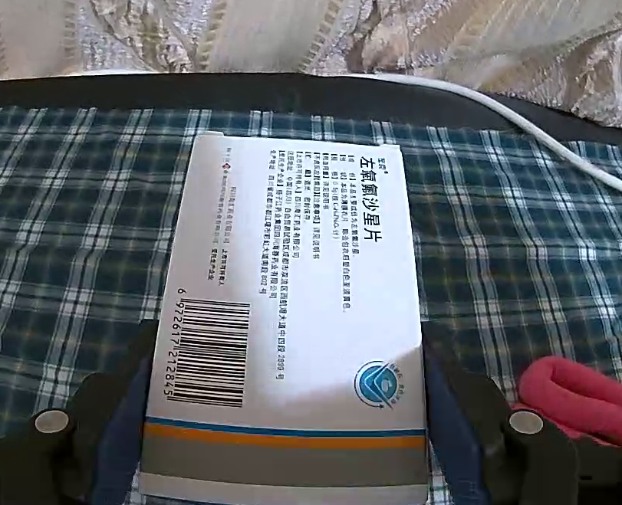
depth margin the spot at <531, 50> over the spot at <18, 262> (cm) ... 6.7
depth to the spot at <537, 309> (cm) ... 21.8
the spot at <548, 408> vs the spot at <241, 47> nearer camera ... spot at <548, 408>
